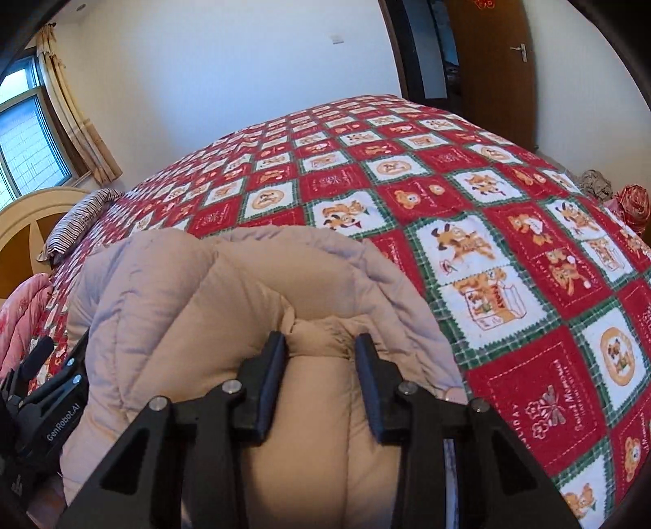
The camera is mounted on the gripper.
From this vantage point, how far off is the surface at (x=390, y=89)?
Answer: That's 158.6 cm.
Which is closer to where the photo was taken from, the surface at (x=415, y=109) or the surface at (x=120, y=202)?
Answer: That's the surface at (x=415, y=109).
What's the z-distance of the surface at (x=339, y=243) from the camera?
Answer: It's roughly 13.9 cm from the lens.
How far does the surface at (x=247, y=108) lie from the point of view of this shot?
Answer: It's about 157.4 cm away.
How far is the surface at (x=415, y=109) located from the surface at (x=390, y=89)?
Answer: approx 152.9 cm
